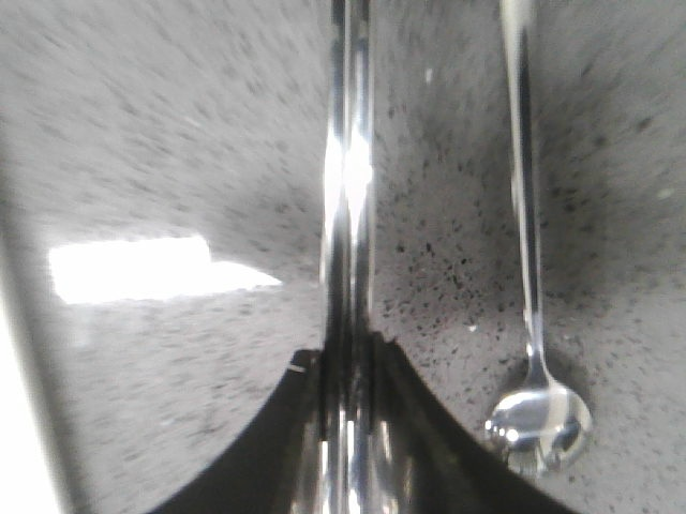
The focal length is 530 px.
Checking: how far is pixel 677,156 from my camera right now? 0.162 m
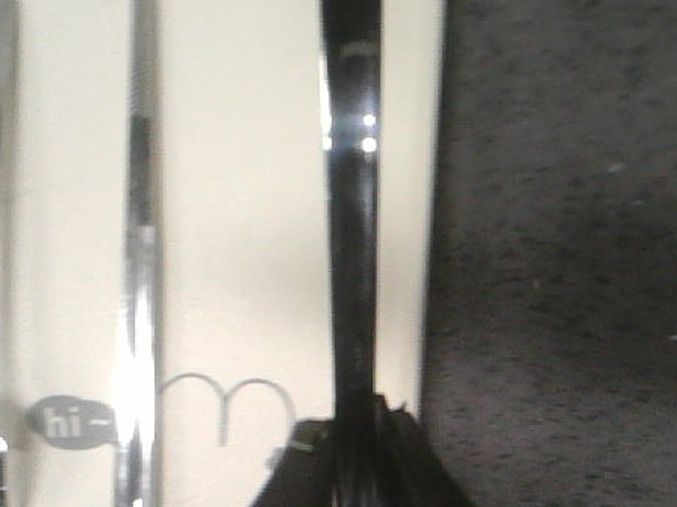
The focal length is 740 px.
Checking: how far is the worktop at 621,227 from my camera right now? 0.232 m
